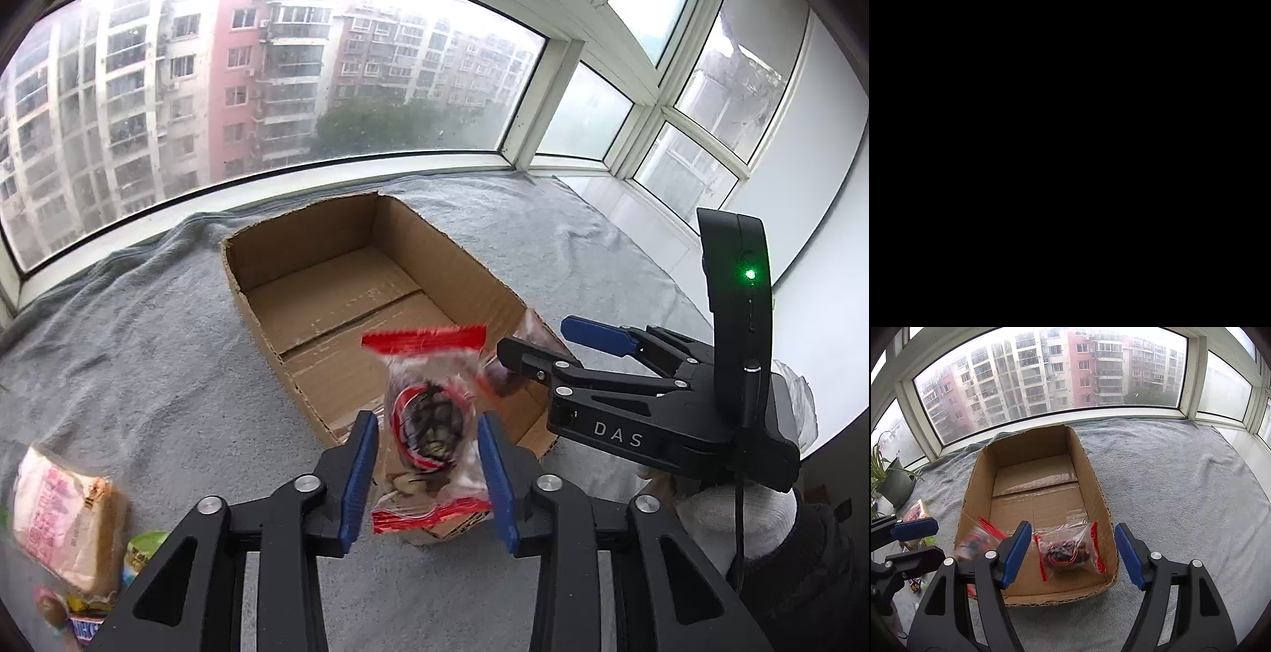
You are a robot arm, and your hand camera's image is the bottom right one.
* **the box at pixel (x=1096, y=482) camera distance:** 0.17 m
* **the spot at pixel (x=968, y=381) depth (from camera):** 0.26 m
* **shallower of the spot at pixel (x=1162, y=563) and the spot at pixel (x=1024, y=535):** the spot at pixel (x=1162, y=563)
* **depth of the spot at pixel (x=1181, y=401):** 0.37 m
* **range the box at pixel (x=1096, y=482) to the spot at pixel (x=1016, y=595):** 0.17 m
* **d(the spot at pixel (x=1162, y=563), the spot at pixel (x=968, y=381)):** 0.48 m
* **the spot at pixel (x=1016, y=595) distance from lens:** 0.14 m
